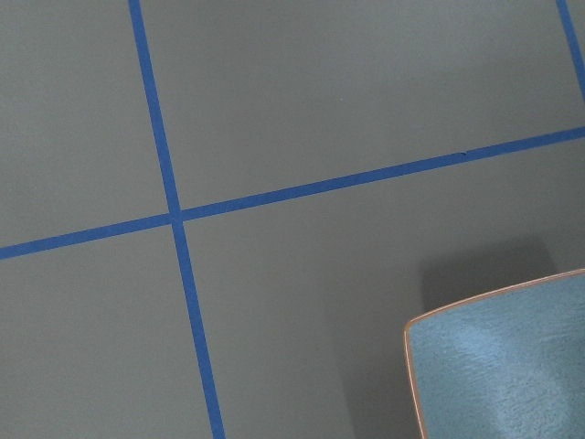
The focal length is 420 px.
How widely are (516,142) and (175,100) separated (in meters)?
0.318

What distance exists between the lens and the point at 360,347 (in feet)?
1.225

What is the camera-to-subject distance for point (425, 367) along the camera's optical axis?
1.044 ft

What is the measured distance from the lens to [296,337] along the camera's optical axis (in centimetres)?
37.2

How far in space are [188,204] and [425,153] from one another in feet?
0.725

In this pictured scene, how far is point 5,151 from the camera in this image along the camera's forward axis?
1.224ft

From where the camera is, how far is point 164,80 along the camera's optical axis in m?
0.386

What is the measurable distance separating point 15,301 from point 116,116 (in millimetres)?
182

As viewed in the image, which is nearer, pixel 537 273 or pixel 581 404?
pixel 581 404

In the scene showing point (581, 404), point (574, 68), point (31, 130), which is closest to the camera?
point (581, 404)

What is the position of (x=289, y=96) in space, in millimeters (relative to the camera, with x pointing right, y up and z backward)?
(-3, 115, -390)

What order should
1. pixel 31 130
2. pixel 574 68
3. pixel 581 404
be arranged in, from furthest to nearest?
pixel 574 68
pixel 31 130
pixel 581 404

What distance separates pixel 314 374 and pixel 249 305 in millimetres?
83

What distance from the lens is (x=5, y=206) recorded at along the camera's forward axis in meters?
0.369

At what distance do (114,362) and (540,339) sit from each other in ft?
1.159

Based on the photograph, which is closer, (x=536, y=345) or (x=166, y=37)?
(x=536, y=345)

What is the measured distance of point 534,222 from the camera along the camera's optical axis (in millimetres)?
391

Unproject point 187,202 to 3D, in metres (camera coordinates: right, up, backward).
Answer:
(-0.093, 0.017, -0.377)

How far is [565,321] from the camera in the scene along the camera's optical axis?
1.115 ft

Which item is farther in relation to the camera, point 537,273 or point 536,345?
point 537,273

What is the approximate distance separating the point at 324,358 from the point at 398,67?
27.5cm

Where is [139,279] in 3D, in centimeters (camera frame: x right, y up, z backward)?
(-13.3, -5.1, -36.9)

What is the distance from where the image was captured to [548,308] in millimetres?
335
